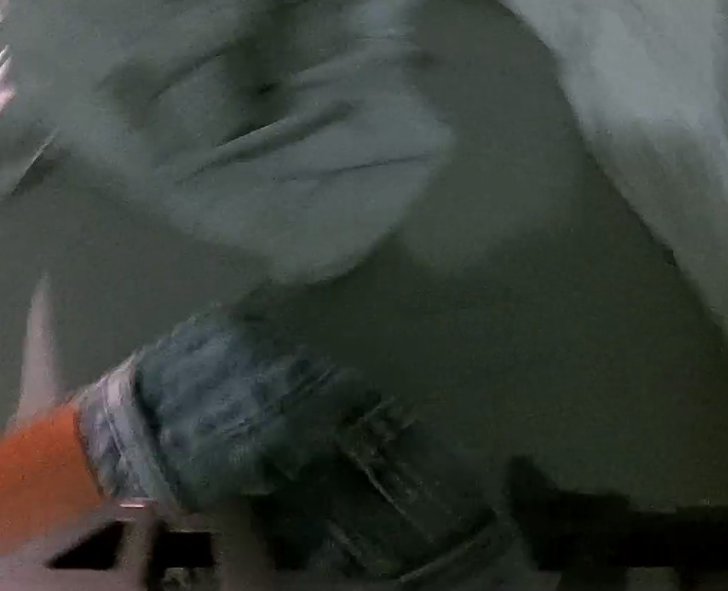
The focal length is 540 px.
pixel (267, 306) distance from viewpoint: 25.9 centimeters
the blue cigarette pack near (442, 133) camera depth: no blue cigarette pack in view
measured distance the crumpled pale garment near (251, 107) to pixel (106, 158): 8.9 centimeters
